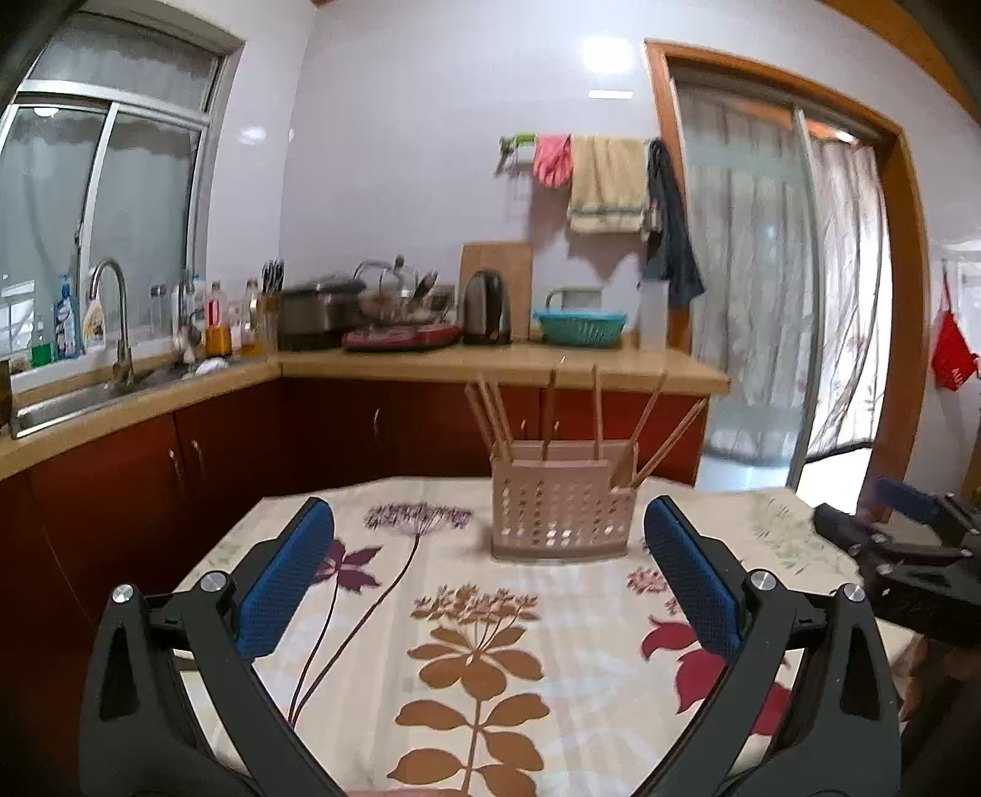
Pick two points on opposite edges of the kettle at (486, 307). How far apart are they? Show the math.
Real span ≈ 14.1 cm
Edge pixels: (462, 307), (509, 307)
Span in the image = 509 - 462 = 47 px
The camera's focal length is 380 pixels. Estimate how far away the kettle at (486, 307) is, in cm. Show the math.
Depth = focal length × real span / span in the image = 380 × 14.1 / 47 = 114.0 cm
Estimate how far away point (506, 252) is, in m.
1.266
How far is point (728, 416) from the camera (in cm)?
143.5
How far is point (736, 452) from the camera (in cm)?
145.0
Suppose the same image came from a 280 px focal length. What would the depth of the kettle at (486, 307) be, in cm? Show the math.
Depth = focal length × real span / span in the image = 280 × 14.1 / 47 = 84.0 cm
